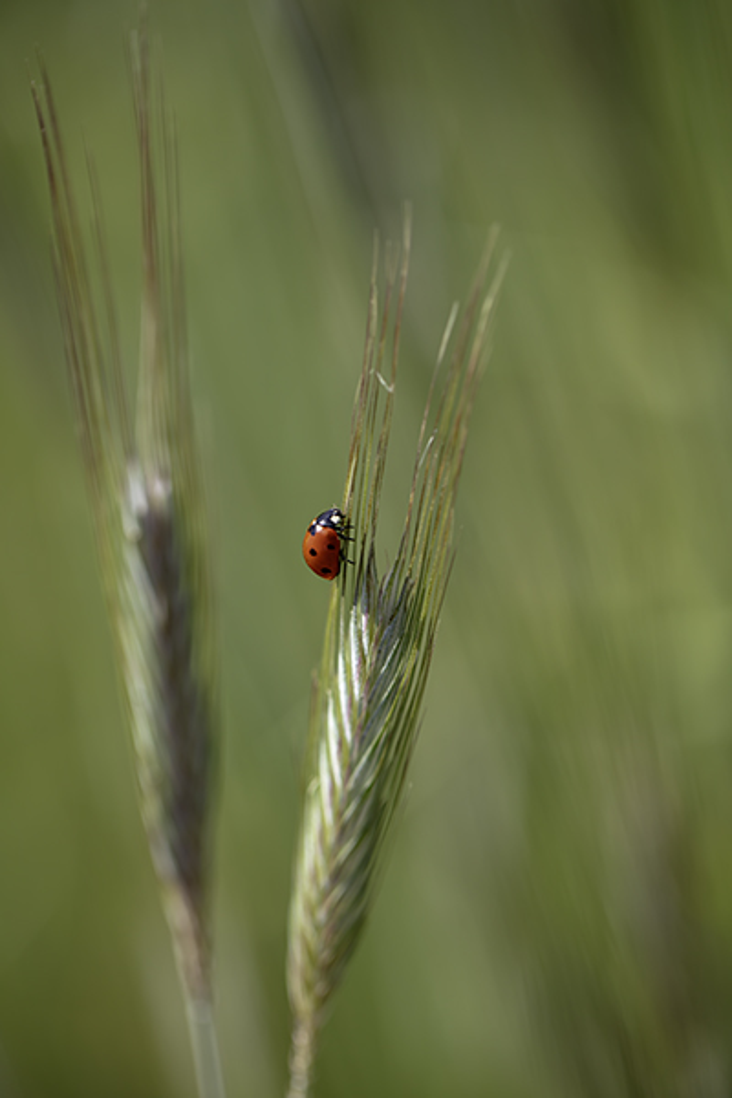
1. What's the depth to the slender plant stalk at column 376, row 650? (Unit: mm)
Its depth is about 98 millimetres.
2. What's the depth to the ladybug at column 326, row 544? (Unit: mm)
Its depth is about 120 millimetres.
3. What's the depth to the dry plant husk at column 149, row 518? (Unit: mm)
Its depth is about 123 millimetres.
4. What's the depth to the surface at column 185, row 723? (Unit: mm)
Its depth is about 123 millimetres.
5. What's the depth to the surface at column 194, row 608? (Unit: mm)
Its depth is about 127 millimetres.
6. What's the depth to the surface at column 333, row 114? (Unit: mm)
Its depth is about 129 millimetres.
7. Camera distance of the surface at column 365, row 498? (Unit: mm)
Around 96 millimetres.
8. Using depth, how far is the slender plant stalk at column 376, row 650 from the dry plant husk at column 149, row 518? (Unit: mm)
~37 millimetres
